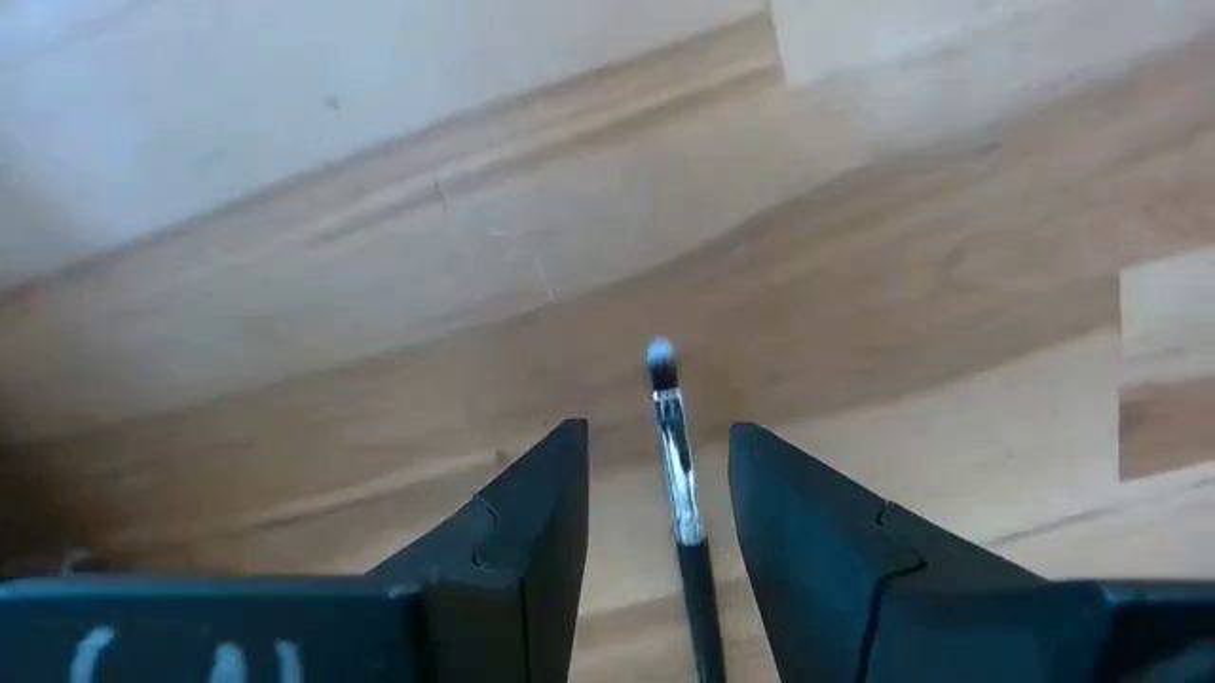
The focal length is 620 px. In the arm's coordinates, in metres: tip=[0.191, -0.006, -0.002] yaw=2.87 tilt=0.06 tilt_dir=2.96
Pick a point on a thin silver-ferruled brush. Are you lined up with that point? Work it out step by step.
Thin silver-ferruled brush: pixel (676, 473)
Where the gripper would land: (666, 446)
Gap right in the picture: about 0.002 m
Gap up in the picture: about -0.006 m
Picture right, in the arm's axes = (cos(yaw), sin(yaw)) = (cos(2.87), sin(2.87)) = (-0.963, 0.268)
Picture up, in the arm's axes = (-sin(yaw), cos(yaw)) = (-0.268, -0.963)
Move = gap right * picture right + gap up * picture up = 0.002 * (-0.963, 0.268) + (-0.006) * (-0.268, -0.963) = (0.000, 0.006) m
Goal = tip + move = (0.191, -0.006) + (0.000, 0.006) = (0.191, 0.000) m
Length of the move = sqrt(0.000^2 + 0.006^2) = 0.006 m
Lined up (within 0.02 m)? 0.006 < 0.02, so yes
